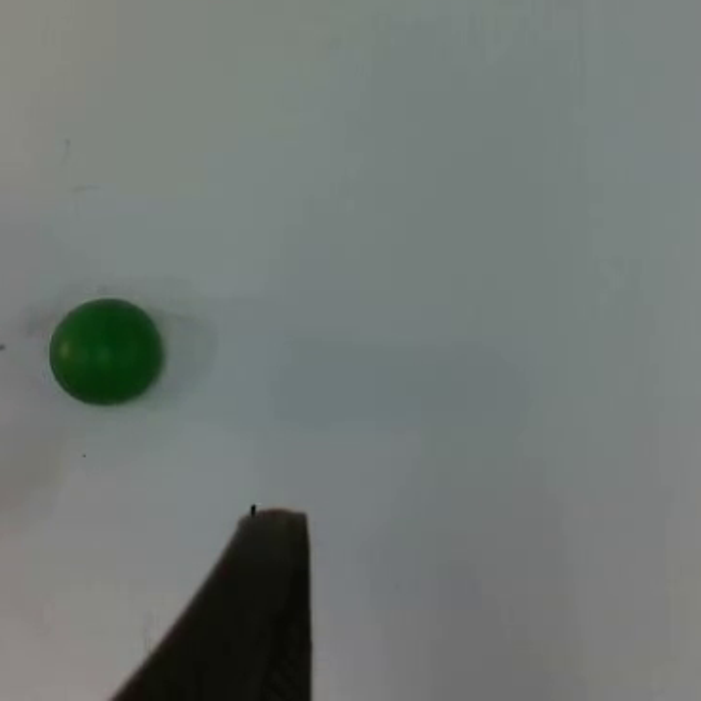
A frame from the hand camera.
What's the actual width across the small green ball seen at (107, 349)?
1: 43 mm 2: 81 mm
1

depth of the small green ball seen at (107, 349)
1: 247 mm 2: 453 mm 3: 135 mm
2

